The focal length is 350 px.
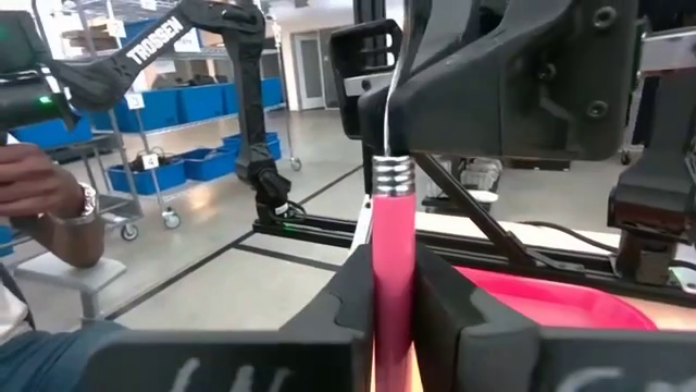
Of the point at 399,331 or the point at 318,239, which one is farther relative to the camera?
the point at 318,239

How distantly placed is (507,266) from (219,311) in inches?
66.91

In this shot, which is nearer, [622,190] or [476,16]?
[476,16]

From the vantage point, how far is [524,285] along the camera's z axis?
44.5 centimetres

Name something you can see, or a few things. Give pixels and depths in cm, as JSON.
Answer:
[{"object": "fork", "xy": [393, 235], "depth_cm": 8.3}]

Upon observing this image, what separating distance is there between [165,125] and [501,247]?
8.837 feet

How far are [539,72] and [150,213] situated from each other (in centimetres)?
369.7

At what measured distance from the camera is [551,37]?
9.1cm

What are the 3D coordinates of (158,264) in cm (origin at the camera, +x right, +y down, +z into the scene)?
(-132.5, 45.5, 241.8)

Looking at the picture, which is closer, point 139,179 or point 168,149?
point 139,179

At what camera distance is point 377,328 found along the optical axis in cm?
8.4

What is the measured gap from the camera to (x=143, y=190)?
265.6 centimetres

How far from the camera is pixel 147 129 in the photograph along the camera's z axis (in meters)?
2.50

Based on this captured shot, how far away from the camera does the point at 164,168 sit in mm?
2729

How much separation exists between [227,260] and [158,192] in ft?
2.83

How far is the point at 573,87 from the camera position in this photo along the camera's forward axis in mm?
94

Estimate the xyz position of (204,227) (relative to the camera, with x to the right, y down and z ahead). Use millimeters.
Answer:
(-1202, 239, 2917)

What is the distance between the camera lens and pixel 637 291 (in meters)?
0.42
